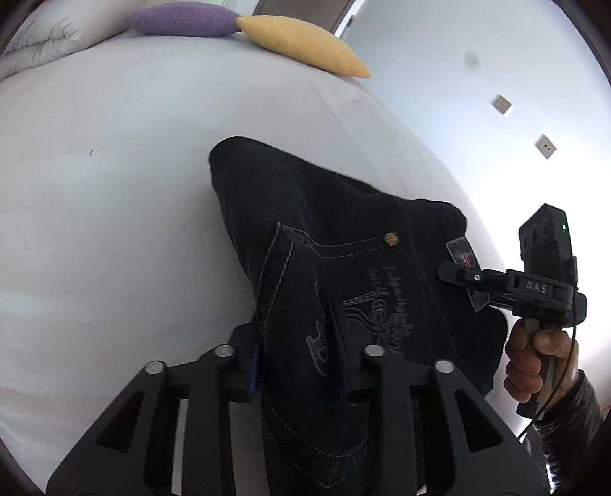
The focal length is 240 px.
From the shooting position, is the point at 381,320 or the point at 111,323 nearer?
the point at 111,323

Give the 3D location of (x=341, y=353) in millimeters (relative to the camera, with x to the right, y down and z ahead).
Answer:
(14, 36, 76)

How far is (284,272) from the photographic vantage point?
3.79 inches

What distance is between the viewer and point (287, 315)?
8.7 cm

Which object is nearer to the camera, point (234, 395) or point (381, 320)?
point (234, 395)

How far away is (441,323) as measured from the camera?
0.154 metres

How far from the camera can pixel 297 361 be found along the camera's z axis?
0.080 meters

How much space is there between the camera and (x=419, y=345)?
137 millimetres

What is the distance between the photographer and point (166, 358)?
10.2 centimetres

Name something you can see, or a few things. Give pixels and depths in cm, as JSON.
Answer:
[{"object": "folded black jeans", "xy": [343, 237], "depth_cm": 16.1}, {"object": "white bed", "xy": [114, 190], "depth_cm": 13.6}]

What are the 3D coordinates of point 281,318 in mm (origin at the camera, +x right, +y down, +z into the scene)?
(-8, 26, 87)

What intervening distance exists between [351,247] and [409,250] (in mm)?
54

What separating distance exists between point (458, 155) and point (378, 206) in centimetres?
121.7

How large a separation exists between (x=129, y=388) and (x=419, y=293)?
0.177m

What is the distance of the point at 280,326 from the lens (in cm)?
8.5

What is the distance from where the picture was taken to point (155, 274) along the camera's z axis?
0.124 metres

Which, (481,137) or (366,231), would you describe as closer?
(366,231)

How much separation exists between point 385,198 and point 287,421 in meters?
0.177
